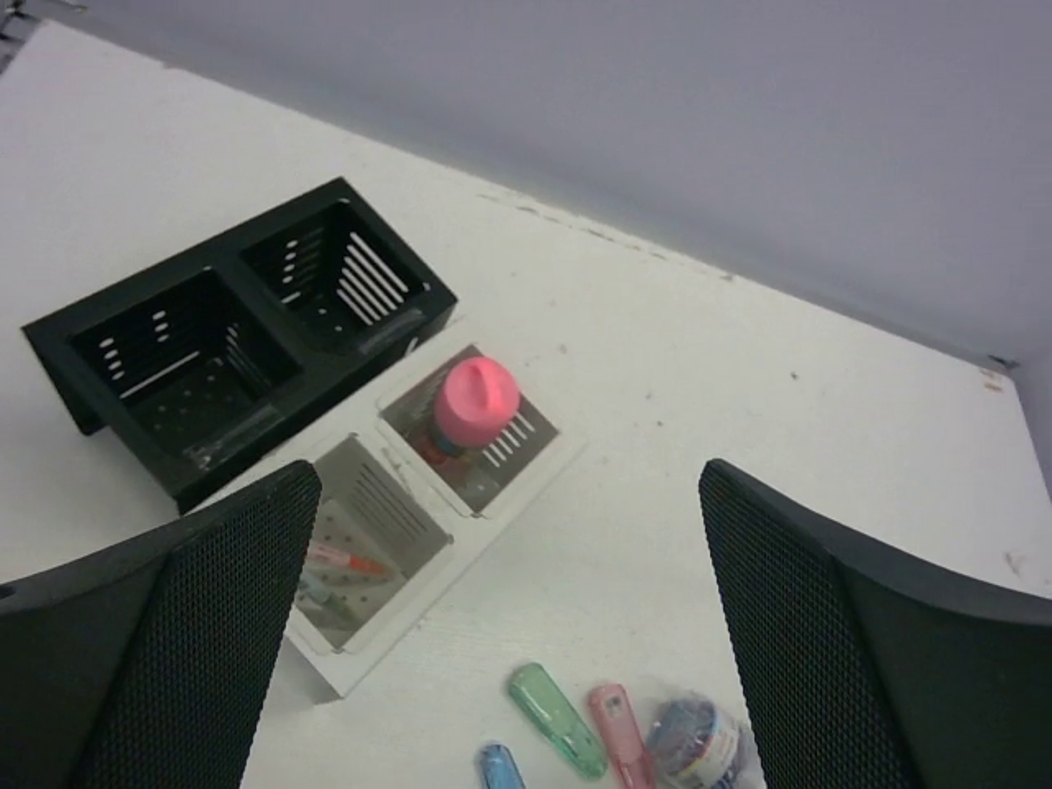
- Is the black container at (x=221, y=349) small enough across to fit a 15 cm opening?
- yes
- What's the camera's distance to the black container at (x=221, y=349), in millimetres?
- 401 mm
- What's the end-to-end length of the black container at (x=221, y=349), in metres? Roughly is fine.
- 0.22 m
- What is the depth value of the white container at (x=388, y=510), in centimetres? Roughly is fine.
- 35 cm
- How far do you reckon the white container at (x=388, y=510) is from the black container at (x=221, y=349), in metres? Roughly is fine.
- 0.16 m
